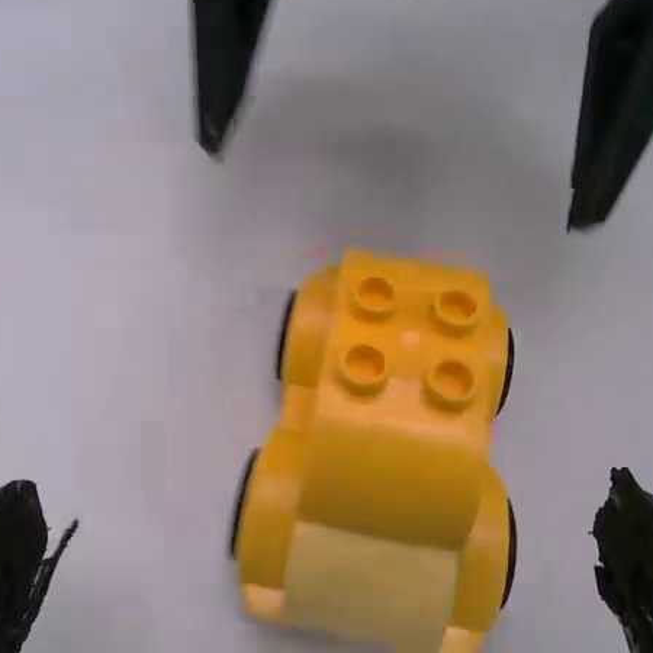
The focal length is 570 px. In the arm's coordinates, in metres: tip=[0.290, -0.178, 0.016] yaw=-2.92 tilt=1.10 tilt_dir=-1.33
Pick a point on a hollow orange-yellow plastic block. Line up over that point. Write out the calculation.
Hollow orange-yellow plastic block: pixel (376, 536)
Spot straight below the gripper: (323, 550)
Error right in the picture: about 0.011 m
Error up in the picture: about 0.003 m
Picture right, in the arm's axes = (cos(yaw), sin(yaw)) = (cos(-2.92), sin(-2.92)) = (-0.976, -0.220)
Picture up, in the arm's axes = (-sin(yaw), cos(yaw)) = (0.220, -0.976)
Move = error right * picture right + error up * picture up = 0.011 * (-0.976, -0.220) + 0.003 * (0.220, -0.976) = (-0.010, -0.005) m
Target = tip + move = (0.290, -0.178) + (-0.010, -0.005) = (0.280, -0.183) m
Distance to move = sqrt((-0.010)^2 + (-0.005)^2) = 0.011 m
Lined up before the move (within 0.02 m)? 0.011 < 0.02, so yes
